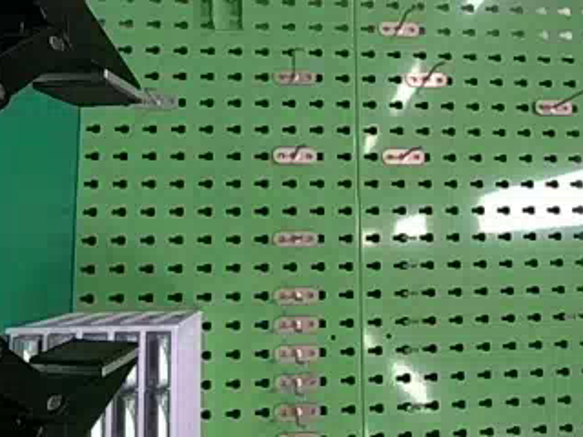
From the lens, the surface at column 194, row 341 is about 0.639 metres away.
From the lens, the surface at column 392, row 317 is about 0.694 metres away.
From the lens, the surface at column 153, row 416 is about 0.531 metres away.
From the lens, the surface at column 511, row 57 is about 0.738 metres away.
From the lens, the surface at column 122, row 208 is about 0.714 metres away.
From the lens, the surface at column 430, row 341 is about 0.691 metres away.
